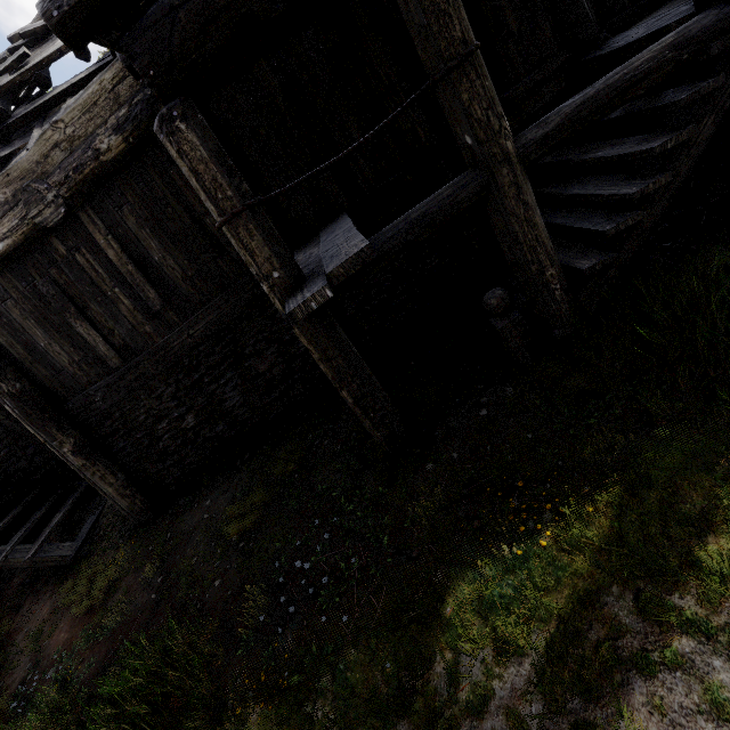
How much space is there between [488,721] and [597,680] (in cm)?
66

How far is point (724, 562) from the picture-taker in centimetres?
205

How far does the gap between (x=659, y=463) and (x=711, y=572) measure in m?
0.83

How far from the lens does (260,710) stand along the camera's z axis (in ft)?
10.1

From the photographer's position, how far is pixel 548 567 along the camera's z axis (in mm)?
2604

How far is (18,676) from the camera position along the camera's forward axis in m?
5.83

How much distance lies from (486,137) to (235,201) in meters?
2.28

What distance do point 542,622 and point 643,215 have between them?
366 cm

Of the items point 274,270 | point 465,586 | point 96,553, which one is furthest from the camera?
point 96,553

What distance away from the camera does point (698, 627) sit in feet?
6.24

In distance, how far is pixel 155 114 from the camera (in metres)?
4.65

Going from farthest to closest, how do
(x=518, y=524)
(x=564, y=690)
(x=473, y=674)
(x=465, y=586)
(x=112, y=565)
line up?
(x=112, y=565) > (x=518, y=524) > (x=465, y=586) > (x=473, y=674) > (x=564, y=690)

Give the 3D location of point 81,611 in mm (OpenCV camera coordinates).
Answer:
(-4599, 4007, 5922)

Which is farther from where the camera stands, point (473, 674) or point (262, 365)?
point (262, 365)

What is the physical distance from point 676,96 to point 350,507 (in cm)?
515

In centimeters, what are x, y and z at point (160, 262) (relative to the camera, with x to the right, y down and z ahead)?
(-308, -154, 549)

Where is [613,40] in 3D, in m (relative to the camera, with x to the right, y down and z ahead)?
(3.04, -3.97, 4.47)

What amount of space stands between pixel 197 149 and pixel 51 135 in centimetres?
339

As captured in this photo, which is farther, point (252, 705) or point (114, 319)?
point (114, 319)

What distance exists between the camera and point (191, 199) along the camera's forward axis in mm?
5191

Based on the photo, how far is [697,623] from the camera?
192 cm

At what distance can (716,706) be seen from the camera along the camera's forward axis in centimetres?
168

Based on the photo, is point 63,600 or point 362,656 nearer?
point 362,656
